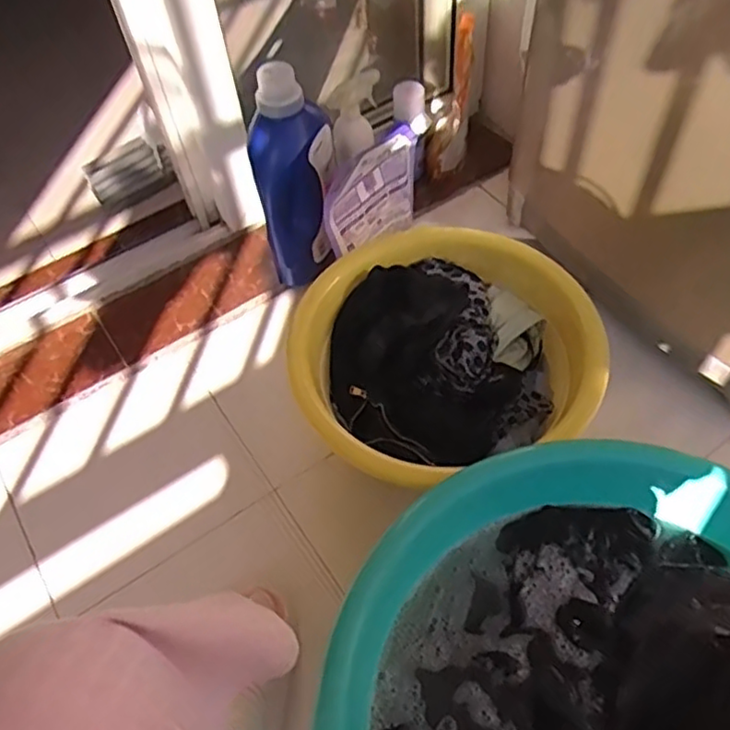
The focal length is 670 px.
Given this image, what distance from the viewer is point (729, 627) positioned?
37.6cm

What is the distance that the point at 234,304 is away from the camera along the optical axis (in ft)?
3.426

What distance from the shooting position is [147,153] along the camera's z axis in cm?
111.3

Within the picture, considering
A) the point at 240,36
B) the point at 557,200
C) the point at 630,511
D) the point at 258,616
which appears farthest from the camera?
the point at 240,36

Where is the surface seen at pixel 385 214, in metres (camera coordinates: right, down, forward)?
(0.032, -0.231, 1.027)

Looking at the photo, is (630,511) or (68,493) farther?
(68,493)

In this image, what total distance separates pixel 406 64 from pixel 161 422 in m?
0.856

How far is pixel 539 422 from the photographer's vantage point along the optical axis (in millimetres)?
849

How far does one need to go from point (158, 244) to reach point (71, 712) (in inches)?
36.03

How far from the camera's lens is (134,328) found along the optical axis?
3.426ft

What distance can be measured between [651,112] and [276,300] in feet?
1.904

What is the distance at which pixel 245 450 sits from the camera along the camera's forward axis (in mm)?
934

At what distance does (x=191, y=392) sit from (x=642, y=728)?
2.496 ft

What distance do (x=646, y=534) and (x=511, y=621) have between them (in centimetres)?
17.4

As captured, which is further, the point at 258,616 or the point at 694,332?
the point at 694,332

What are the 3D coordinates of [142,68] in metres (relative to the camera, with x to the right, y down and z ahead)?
(-0.299, -0.397, 0.898)

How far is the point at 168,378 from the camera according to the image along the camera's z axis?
3.257 feet

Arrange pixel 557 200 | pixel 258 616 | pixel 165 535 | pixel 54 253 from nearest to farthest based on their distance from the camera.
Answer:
pixel 258 616 → pixel 165 535 → pixel 557 200 → pixel 54 253

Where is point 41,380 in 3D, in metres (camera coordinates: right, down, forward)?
(-0.482, 0.023, 0.999)

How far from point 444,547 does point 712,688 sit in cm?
36.2

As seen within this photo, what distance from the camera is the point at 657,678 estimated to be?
1.189 feet

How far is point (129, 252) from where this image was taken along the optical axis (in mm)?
1111

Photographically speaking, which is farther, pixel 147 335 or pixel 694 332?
pixel 147 335
